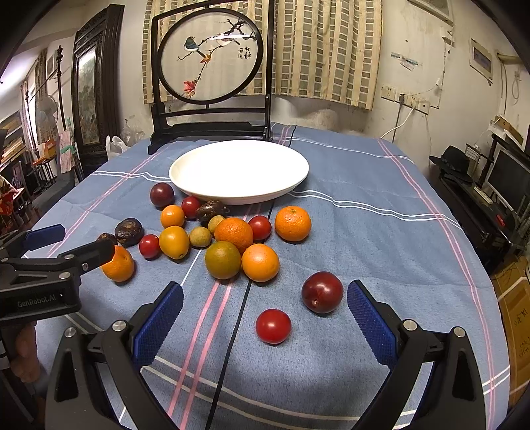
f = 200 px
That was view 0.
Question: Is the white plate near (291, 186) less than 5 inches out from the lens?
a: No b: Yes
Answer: a

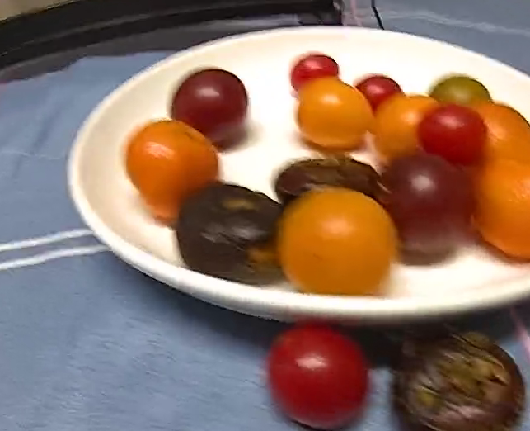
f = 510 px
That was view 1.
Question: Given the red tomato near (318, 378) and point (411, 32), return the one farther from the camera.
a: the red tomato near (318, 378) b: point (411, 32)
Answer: b

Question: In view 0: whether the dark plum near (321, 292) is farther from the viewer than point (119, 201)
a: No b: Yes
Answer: a

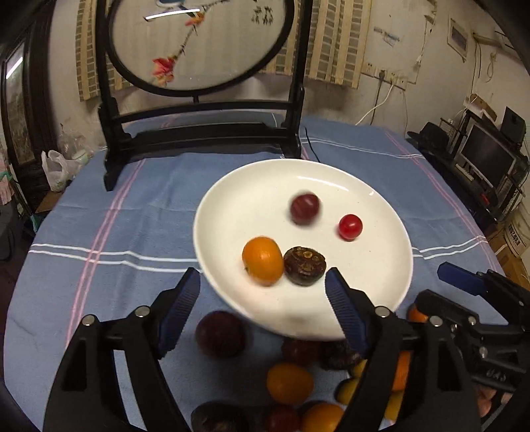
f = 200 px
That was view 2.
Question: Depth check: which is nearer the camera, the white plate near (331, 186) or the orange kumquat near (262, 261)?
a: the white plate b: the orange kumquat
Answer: b

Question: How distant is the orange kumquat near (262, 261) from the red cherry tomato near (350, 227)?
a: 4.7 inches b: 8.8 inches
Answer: a

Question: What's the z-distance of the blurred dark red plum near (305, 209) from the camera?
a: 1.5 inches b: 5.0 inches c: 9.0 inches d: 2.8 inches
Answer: c

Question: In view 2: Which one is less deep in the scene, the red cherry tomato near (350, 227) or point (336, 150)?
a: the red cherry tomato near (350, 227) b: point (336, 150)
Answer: a

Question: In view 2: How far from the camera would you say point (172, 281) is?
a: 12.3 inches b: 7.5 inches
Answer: b

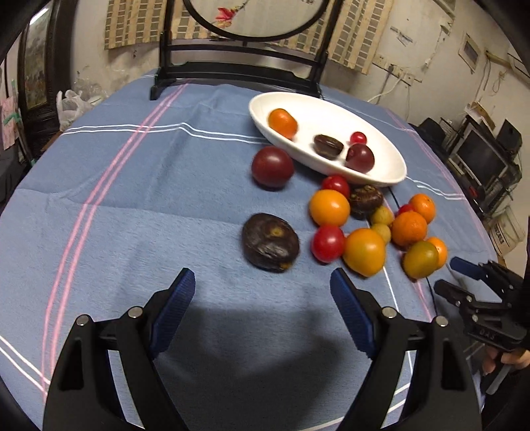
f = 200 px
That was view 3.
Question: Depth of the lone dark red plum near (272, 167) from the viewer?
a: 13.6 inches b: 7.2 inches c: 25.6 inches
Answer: b

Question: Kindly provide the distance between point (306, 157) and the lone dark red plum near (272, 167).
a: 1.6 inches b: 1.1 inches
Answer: a

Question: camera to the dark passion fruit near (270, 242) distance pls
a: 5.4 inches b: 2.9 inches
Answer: a

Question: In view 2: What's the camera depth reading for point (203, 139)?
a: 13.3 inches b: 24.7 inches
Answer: a

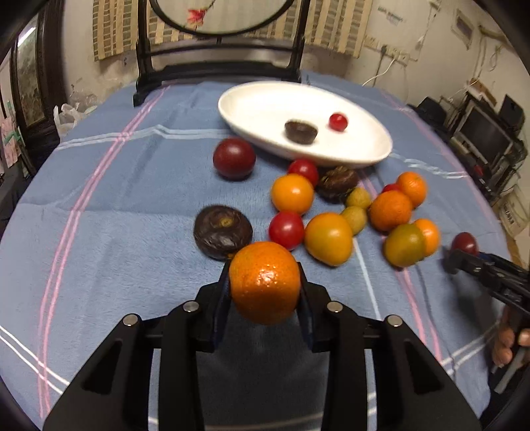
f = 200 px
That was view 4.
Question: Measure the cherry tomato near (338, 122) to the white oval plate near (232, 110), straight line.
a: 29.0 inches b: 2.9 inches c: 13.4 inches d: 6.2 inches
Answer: d

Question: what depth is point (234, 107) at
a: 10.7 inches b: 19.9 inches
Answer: a

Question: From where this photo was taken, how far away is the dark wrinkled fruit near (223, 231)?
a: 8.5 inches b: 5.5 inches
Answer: b

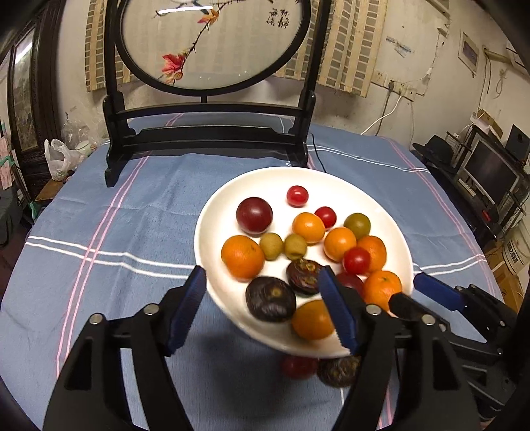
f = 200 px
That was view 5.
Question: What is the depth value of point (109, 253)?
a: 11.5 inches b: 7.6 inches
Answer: b

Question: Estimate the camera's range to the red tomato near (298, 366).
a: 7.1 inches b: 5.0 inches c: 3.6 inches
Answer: b

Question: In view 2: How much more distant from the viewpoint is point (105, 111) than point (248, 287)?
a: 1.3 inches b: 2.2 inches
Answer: b

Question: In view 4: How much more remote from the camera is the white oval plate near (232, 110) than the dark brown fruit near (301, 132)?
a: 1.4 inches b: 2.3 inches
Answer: a

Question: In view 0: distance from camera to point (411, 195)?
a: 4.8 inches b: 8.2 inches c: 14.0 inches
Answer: c

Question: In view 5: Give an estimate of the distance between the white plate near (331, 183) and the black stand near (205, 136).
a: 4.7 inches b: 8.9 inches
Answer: b

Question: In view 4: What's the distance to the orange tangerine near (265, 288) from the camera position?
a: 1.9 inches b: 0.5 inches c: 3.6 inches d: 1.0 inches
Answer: c

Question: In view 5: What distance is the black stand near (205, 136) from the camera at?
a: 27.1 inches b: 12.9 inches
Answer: b

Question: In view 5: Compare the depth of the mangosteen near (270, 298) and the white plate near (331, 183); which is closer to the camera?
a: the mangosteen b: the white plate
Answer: a

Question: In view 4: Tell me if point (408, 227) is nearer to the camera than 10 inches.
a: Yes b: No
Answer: a

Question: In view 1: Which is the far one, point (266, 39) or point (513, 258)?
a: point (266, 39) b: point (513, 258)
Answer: a

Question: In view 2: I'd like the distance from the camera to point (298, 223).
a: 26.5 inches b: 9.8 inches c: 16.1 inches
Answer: b

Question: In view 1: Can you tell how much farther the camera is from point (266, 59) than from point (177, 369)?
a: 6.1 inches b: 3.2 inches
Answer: a

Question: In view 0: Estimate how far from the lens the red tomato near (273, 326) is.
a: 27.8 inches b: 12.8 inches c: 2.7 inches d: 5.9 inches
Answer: d

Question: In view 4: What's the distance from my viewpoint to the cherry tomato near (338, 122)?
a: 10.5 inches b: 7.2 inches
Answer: a

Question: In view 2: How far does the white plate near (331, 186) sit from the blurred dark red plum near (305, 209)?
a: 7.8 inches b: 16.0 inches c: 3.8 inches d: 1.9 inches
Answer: c

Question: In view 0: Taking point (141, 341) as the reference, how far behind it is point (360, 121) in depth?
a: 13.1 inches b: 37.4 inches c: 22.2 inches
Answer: b

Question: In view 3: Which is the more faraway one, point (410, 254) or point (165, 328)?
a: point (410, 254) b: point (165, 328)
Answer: a

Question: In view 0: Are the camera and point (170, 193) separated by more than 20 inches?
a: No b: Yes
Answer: a

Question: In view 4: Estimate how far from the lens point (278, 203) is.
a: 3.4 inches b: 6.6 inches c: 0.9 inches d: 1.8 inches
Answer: b

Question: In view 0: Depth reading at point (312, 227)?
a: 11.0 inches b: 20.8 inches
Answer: a

